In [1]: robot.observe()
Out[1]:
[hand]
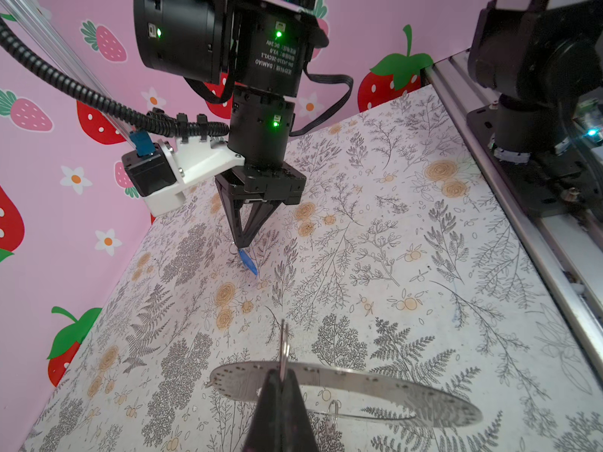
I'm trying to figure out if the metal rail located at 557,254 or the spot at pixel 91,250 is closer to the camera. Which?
The metal rail located at 557,254.
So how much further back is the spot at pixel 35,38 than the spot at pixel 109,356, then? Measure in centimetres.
~12.5 cm.
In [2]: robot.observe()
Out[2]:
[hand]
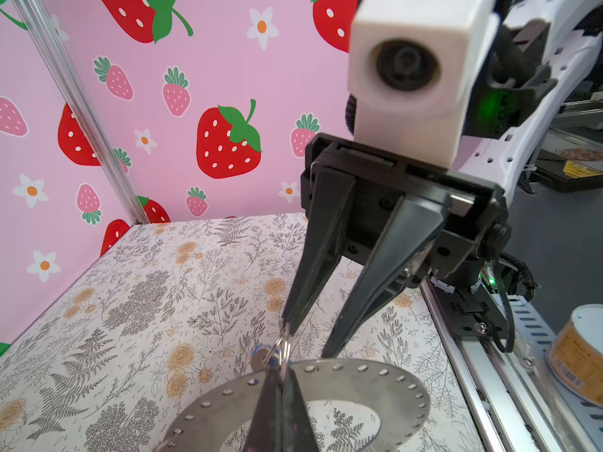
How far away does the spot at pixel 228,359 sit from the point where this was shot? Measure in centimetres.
~34.7 cm.
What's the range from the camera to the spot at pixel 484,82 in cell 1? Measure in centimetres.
~27.0 cm.
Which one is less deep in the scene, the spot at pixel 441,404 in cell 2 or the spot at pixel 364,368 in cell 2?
The spot at pixel 364,368 in cell 2.
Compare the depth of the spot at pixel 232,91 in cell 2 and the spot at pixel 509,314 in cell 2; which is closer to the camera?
The spot at pixel 509,314 in cell 2.
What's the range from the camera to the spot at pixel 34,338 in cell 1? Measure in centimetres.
~42.1 cm.
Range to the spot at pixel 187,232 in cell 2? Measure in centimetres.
~64.0 cm.
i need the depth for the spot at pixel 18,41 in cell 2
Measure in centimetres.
~48.5 cm.
